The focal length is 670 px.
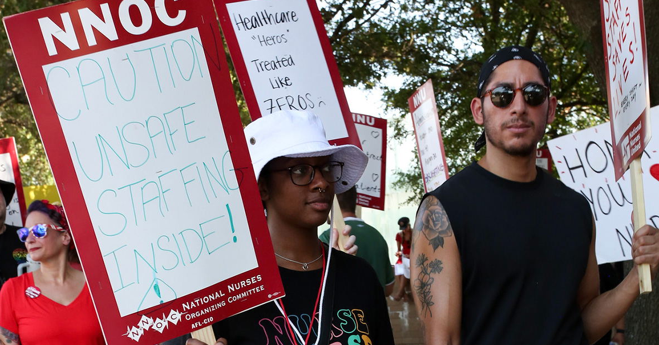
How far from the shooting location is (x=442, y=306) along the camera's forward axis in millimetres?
2424

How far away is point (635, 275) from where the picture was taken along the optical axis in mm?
2617

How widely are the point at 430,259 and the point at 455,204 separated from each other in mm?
223

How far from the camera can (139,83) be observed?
84.3 inches

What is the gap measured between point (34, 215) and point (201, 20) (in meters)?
2.51

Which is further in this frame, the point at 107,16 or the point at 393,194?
the point at 393,194

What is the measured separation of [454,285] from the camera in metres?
2.42

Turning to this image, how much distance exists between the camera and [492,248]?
2.44 m

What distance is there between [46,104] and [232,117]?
57 centimetres

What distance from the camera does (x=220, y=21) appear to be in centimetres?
333

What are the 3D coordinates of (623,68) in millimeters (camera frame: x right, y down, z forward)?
(1154, -409, 2626)

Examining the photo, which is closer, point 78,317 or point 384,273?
point 78,317

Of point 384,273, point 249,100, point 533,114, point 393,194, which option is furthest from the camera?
point 393,194

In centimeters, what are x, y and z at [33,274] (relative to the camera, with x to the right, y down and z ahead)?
(-182, 62, 410)

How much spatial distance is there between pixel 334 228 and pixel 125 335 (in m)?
1.43

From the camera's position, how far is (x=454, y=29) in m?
11.3

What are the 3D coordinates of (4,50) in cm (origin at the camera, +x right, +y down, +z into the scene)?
(-505, -189, 1039)

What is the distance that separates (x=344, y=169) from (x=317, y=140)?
1.05 ft

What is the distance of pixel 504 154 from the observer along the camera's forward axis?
103 inches

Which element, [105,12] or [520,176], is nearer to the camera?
[105,12]

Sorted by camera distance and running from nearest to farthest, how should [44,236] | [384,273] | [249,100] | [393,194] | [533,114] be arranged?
[533,114] < [249,100] < [44,236] < [384,273] < [393,194]

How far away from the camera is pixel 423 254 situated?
2.50 meters

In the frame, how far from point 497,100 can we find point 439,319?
88 centimetres
